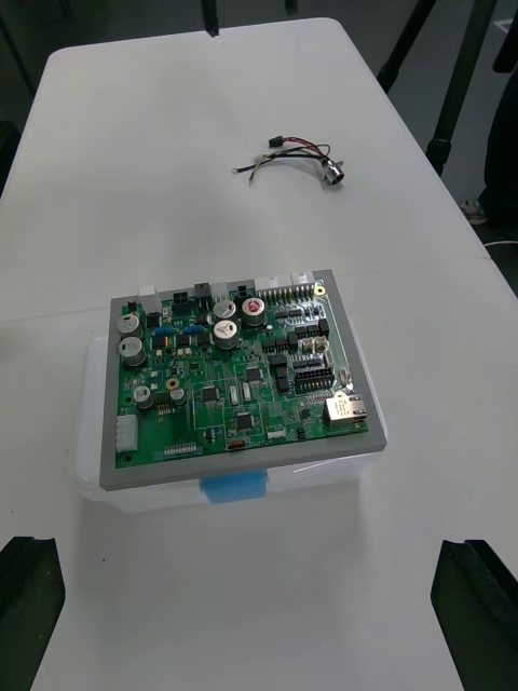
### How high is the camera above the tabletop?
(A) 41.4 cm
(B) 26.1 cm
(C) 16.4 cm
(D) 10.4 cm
A

